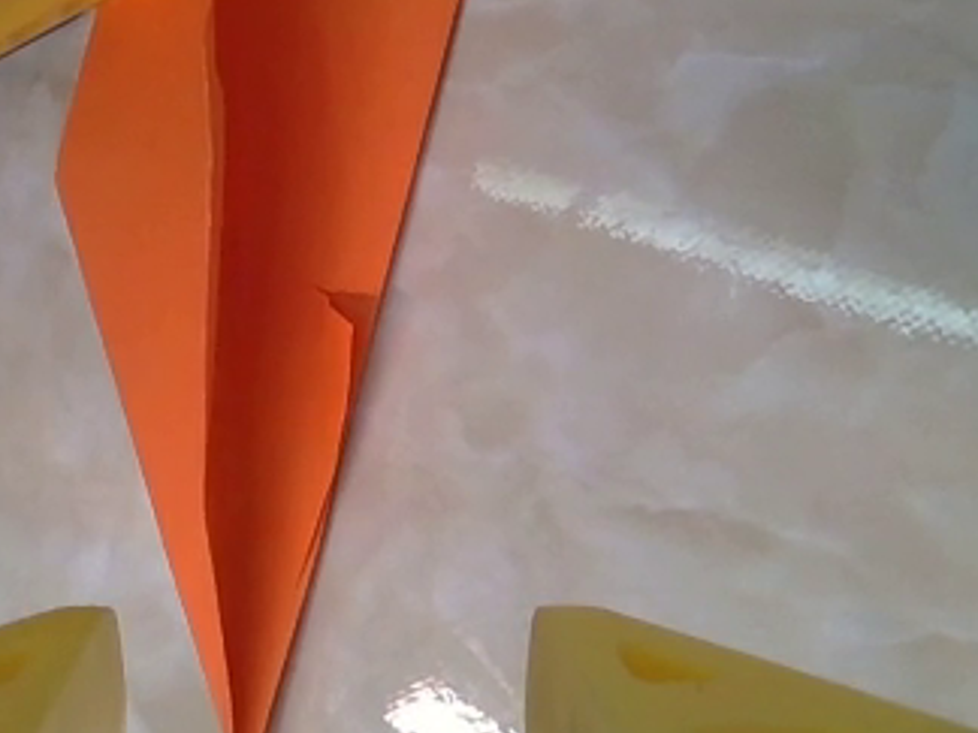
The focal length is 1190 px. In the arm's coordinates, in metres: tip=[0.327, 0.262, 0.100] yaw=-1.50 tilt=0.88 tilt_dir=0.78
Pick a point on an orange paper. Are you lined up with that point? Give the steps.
Orange paper: at (264, 73)
Where the gripper would land if it went straight down: (734, 557)
Offset right in the picture ≈ -0.082 m
Offset up in the picture ≈ 0.084 m
Picture right, in the arm's axes = (cos(yaw), sin(yaw)) = (cos(-1.50), sin(-1.50)) = (0.071, -0.997)
Picture up, in the arm's axes = (-sin(yaw), cos(yaw)) = (0.997, 0.071)
Move = offset right × picture right + offset up × picture up = -0.082 × (0.071, -0.997) + 0.084 × (0.997, 0.071) = (0.078, 0.088) m
Goal = tip + move = (0.327, 0.262) + (0.078, 0.088) = (0.405, 0.350) m
Distance to move = √(0.078² + 0.088²) = 0.118 m
Lined up (within 0.02 m)? 0.118 ≥ 0.02, so no
